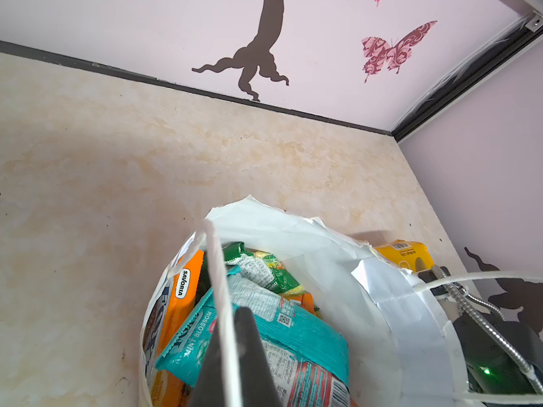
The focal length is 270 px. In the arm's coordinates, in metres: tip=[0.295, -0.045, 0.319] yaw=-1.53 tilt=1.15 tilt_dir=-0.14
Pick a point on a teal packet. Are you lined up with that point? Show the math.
Teal packet: pixel (289, 327)
Going straight down, the gripper lands at: (153, 366)
Error right in the picture ≈ 0.111 m
Error up in the picture ≈ 0.027 m
Picture right, in the arm's axes = (cos(yaw), sin(yaw)) = (cos(-1.53), sin(-1.53)) = (0.041, -0.999)
Picture up, in the arm's axes = (-sin(yaw), cos(yaw)) = (0.999, 0.041)
Move = error right * picture right + error up * picture up = 0.111 * (0.041, -0.999) + 0.027 * (0.999, 0.041) = (0.032, -0.110) m
Target = tip + move = (0.295, -0.045) + (0.032, -0.110) = (0.327, -0.155) m
Length of the move = sqrt(0.032^2 + (-0.110)^2) = 0.115 m
Lined up (within 0.02 m)? 0.115 >= 0.02, so no
